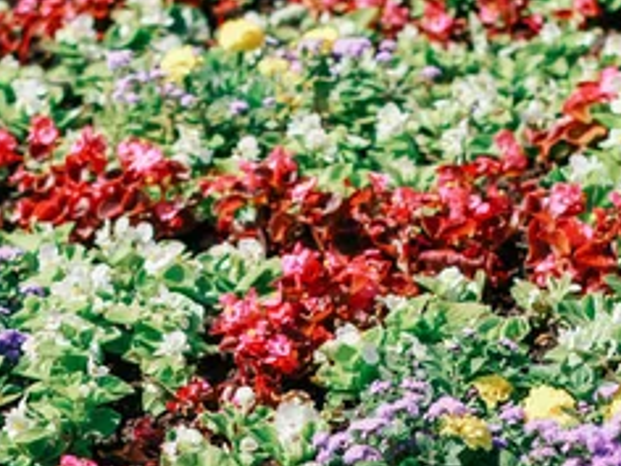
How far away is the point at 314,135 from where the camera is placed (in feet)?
16.7

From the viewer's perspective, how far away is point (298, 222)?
4819 millimetres

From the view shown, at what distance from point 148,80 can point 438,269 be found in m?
1.20

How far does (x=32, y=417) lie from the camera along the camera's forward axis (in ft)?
13.7

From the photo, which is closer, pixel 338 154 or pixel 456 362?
pixel 456 362

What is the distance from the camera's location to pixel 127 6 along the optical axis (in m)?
6.04

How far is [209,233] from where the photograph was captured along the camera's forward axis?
195 inches

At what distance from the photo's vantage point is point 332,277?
15.0 ft

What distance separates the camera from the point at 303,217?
4.82m

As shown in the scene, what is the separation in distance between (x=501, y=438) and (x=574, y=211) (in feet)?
3.25

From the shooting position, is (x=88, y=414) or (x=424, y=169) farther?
(x=424, y=169)

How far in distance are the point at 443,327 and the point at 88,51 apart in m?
1.83

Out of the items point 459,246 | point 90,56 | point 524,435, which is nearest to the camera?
point 524,435

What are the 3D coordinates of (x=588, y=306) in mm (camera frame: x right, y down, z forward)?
(652, 173, 4432)

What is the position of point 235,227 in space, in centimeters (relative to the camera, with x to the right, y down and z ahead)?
(-19, -1, 488)

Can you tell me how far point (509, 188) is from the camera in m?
5.00

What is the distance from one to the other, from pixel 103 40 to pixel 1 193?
803 mm

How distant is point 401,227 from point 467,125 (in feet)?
1.76

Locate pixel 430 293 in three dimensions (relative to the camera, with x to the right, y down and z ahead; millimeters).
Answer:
(292, 148, 4588)

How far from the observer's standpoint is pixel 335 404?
13.7 feet

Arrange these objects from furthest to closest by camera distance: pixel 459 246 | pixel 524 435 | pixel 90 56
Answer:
pixel 90 56 → pixel 459 246 → pixel 524 435

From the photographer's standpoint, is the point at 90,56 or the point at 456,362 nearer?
the point at 456,362

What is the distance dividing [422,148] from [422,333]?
959 mm
